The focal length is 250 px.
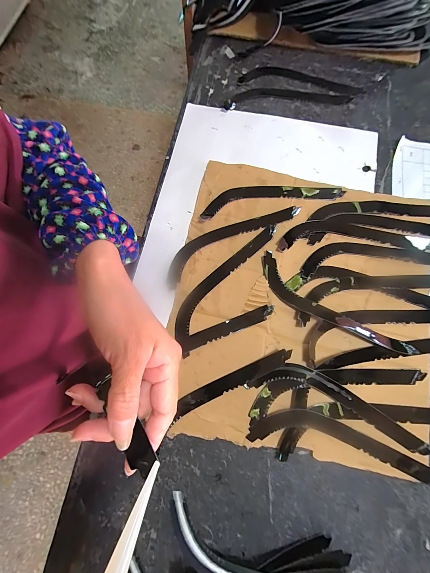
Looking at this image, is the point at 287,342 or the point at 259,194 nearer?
the point at 287,342

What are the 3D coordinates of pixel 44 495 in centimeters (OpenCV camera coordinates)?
(-64.6, 79.5, 94.1)

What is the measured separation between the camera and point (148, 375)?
18.3cm

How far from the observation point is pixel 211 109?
424 mm

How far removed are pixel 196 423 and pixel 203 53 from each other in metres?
0.620

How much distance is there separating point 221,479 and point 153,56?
2.212 meters

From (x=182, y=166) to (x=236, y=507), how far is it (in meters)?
0.457

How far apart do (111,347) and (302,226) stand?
301mm

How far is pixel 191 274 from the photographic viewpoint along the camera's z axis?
0.340 meters

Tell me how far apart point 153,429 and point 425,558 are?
33.4cm

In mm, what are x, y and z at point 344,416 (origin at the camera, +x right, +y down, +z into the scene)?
(149, 150, 286)

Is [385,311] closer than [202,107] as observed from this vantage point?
Yes

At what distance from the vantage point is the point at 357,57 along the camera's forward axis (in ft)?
1.475

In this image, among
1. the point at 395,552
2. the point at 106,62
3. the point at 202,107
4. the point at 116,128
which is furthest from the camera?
the point at 106,62

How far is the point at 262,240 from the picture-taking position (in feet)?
1.152

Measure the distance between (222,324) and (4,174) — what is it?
0.274 m

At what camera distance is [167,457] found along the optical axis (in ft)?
0.936

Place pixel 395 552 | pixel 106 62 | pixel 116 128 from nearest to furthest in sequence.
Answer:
pixel 395 552
pixel 116 128
pixel 106 62

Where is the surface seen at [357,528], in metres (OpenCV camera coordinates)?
(0.153, 0.259, 0.266)

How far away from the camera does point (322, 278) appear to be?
33.8 cm

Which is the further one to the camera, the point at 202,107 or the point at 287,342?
the point at 202,107

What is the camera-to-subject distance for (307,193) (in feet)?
1.218

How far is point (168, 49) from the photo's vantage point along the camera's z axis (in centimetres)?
164.0
